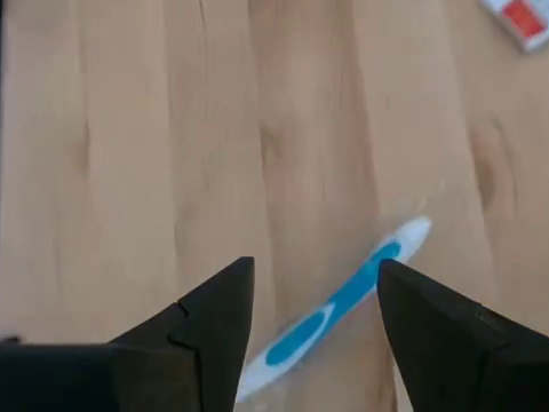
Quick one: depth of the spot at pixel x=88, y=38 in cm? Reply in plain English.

From where the picture was taken, the spot at pixel x=88, y=38 is about 21.0 cm away.

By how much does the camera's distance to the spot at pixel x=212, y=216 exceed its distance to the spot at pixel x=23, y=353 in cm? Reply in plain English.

The range offset of the spot at pixel x=212, y=216 beyond the spot at pixel x=23, y=353 is 14.1 cm.

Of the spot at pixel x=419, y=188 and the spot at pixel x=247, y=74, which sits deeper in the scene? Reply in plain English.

As for the spot at pixel x=419, y=188 and the spot at pixel x=247, y=74, the farther away is the spot at pixel x=247, y=74.

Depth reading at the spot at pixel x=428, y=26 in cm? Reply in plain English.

The spot at pixel x=428, y=26 appears at a camera distance of 16.9 cm.

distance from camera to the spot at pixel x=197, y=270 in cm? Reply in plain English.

Looking through the camera, the spot at pixel x=197, y=270 is about 17.3 cm away.

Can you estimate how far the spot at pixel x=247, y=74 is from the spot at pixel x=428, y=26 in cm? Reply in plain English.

The spot at pixel x=247, y=74 lies at a distance from the spot at pixel x=428, y=26 of about 8.8 cm.

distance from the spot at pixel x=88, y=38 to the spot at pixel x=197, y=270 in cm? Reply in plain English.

Straight-line distance, the spot at pixel x=88, y=38 to the spot at pixel x=197, y=270: 14.6 cm.

